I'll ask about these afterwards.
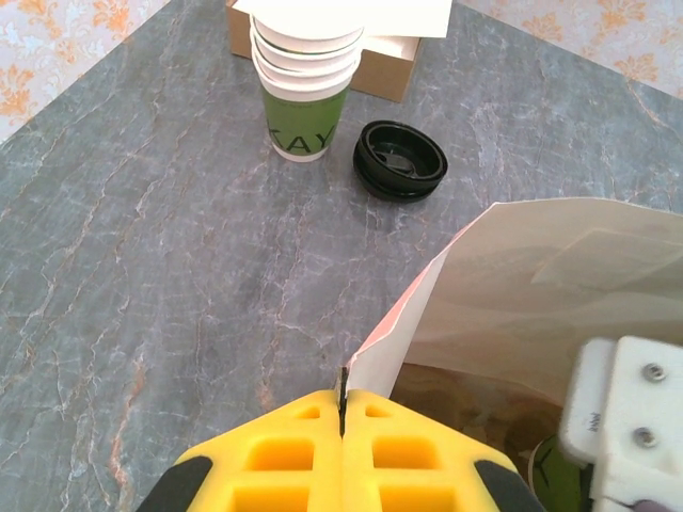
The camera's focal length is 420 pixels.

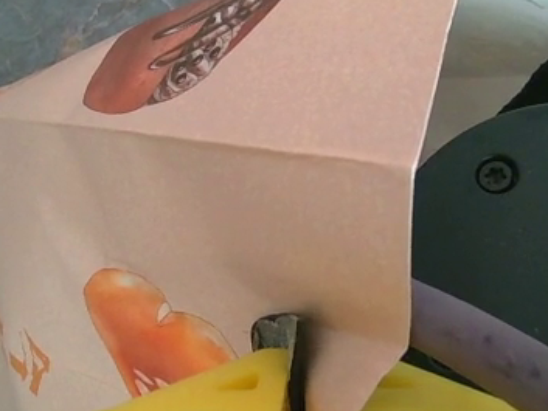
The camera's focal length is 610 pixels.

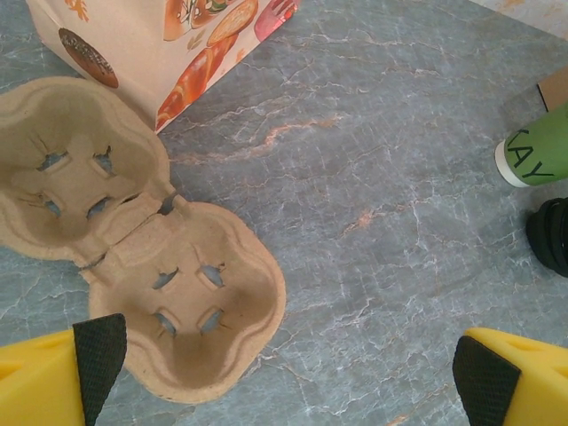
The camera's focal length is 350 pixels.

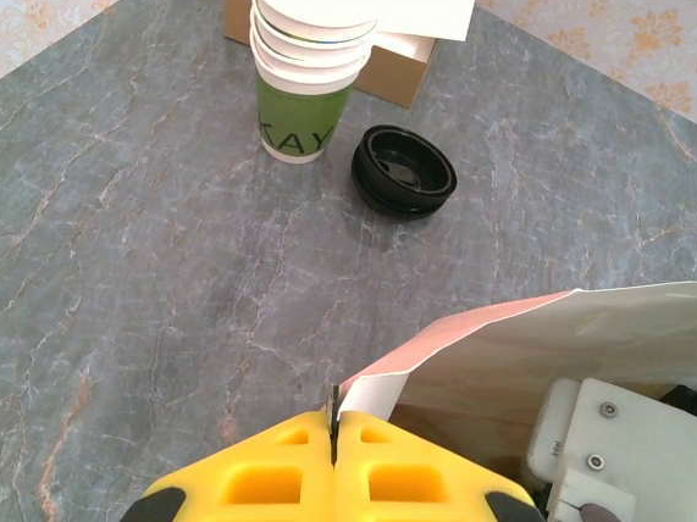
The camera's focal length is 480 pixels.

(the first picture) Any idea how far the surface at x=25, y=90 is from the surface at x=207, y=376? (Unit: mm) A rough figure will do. ~327 mm.
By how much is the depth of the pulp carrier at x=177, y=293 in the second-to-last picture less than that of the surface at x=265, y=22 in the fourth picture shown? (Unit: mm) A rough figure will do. 56 mm.
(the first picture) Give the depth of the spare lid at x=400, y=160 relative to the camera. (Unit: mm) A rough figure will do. ~421 mm.
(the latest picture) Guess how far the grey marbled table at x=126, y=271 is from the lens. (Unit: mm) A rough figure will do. ~354 mm.
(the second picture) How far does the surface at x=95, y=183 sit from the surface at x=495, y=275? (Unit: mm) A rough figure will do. ~76 mm.
